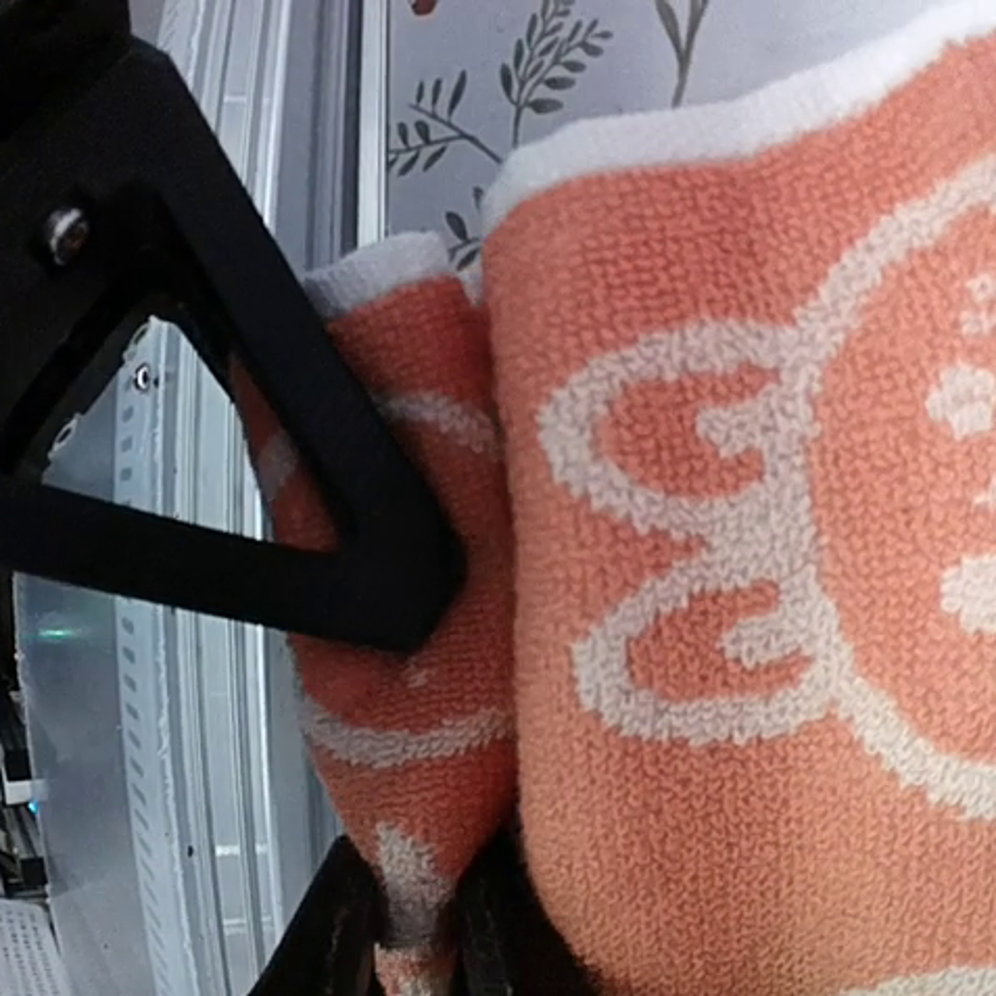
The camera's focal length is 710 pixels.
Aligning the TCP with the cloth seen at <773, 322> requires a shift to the right.
